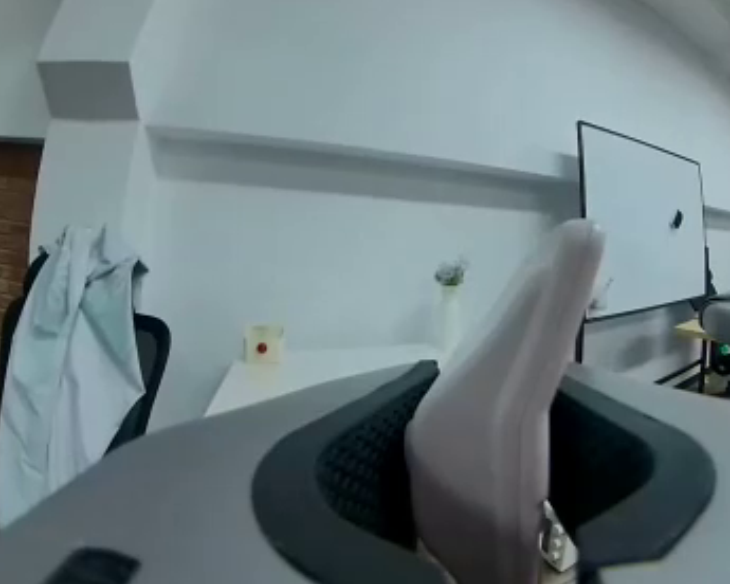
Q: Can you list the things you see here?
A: I can see a whiteboard, a white vase with small flowers, a pale box-like item with a red spot, a white table, and a light garment draped over a black chair.
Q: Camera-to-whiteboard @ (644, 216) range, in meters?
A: 1.135m
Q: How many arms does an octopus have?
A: An octopus has eight arms.
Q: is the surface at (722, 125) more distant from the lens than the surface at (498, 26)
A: Yes
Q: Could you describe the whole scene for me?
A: This looks like a plain indoor workspace with white walls and a bit of brick at the far left. A pale garment hangs over a dark chair on the left, a white surface with a vase of flowers stands in the middle, and a black-framed whiteboard is on the right. A smooth, pale gripper-like part between dark curved pieces fills much of the foreground.
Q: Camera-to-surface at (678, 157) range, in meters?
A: 1.144m
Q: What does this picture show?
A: It shows a white-walled room seen from low down, with a pale gripper-like part and dark curved pieces in the foreground and furniture behind them.
